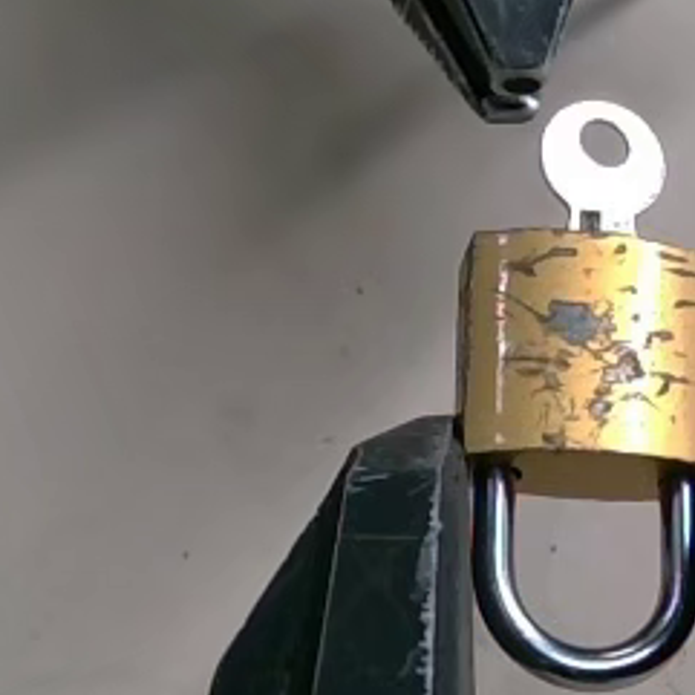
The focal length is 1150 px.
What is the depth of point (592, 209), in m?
0.117
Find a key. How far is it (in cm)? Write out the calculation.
Location: (598, 162)
Edge pixels: (543, 167), (664, 167)
Apparent span = 664 − 543 = 121 px
Physical span ≈ 1.3 cm
Distance from the camera = focal length × physical span ÷ apparent span = 1150 × 1.3 ÷ 121 = 12.4 cm
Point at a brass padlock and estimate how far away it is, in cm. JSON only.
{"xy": [592, 367], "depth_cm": 10.2}
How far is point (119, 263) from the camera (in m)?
0.164
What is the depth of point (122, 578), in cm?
14.5
